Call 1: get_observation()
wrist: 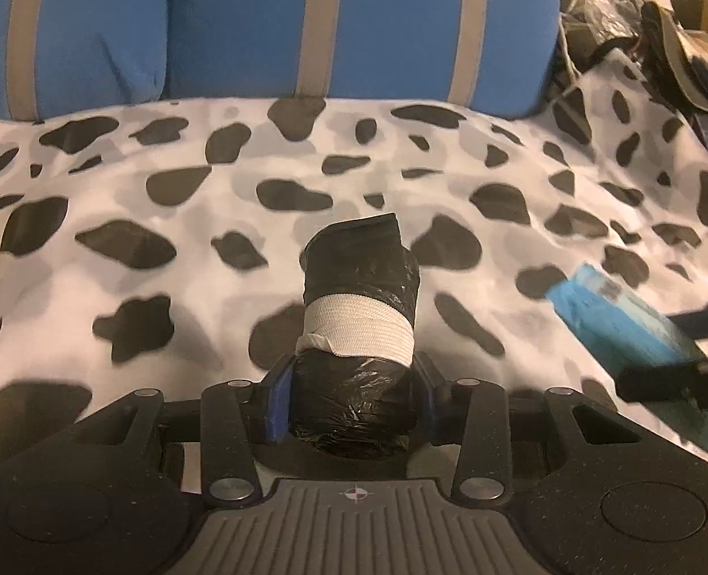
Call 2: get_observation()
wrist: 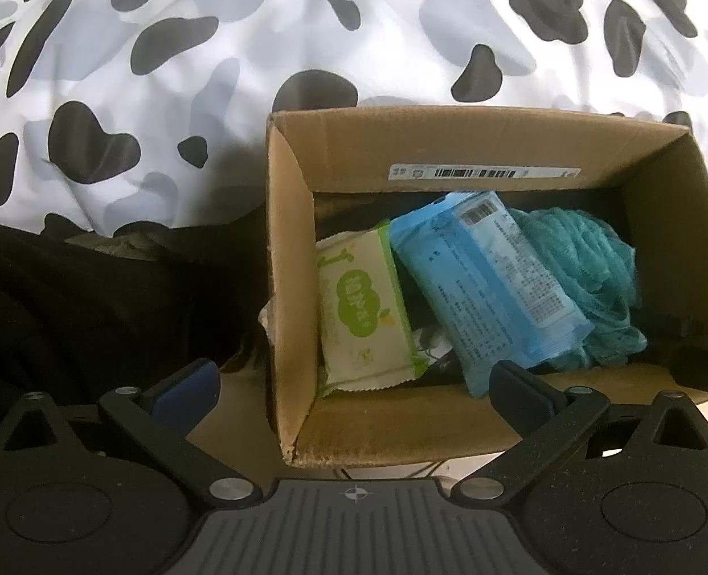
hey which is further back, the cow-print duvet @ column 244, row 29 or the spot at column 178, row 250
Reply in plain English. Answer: The spot at column 178, row 250.
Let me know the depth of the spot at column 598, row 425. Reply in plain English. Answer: 80mm.
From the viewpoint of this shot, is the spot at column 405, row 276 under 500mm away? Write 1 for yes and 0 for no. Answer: 1
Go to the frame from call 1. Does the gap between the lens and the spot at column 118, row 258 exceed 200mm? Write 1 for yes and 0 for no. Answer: 1
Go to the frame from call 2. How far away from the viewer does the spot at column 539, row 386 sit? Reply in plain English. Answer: It's 106mm away.
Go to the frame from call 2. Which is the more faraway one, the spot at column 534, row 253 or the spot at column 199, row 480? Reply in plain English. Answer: It would be the spot at column 534, row 253.
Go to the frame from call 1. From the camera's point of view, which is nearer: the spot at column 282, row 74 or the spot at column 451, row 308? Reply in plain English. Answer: Looks like the spot at column 451, row 308.
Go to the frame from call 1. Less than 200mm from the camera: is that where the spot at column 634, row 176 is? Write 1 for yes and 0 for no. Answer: 0
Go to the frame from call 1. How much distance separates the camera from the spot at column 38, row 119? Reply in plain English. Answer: 401mm.
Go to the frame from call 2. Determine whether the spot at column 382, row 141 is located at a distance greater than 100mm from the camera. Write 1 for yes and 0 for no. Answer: 1
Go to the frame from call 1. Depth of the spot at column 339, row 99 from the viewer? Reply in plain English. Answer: Approximately 525mm.
